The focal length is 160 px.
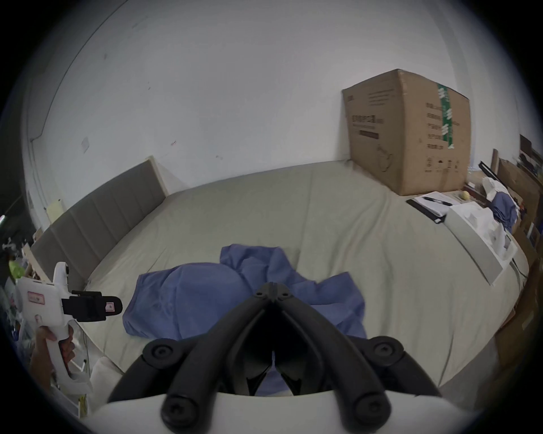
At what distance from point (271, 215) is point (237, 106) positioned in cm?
81.3

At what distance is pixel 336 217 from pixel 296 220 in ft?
0.414

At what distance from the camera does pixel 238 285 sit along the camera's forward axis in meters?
0.305

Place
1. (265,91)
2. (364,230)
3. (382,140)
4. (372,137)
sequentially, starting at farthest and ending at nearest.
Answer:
(265,91) → (372,137) → (382,140) → (364,230)

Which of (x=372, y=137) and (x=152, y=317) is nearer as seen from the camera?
(x=152, y=317)

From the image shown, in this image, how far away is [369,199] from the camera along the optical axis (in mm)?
522

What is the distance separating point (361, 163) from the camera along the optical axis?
84.1cm

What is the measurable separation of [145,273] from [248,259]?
38.5 cm

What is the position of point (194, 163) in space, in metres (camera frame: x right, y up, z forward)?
(-0.587, 0.411, 1.104)

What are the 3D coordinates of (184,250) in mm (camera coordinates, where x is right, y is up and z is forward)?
(-293, -112, 486)

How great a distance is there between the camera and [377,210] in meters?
0.457

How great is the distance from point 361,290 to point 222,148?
3.701 ft

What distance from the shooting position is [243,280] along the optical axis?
0.316 metres

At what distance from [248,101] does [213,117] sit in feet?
0.882

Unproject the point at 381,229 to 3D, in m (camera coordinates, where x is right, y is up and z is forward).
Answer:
(0.310, -0.035, 0.384)

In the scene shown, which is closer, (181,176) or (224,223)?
(224,223)

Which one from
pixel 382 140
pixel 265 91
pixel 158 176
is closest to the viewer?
pixel 382 140

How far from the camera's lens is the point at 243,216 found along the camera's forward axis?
0.600 meters

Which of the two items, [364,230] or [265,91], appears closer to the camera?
[364,230]

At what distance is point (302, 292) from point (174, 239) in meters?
0.524

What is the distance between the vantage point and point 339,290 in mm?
269

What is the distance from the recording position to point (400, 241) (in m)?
0.332

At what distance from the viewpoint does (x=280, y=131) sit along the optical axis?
3.157 ft
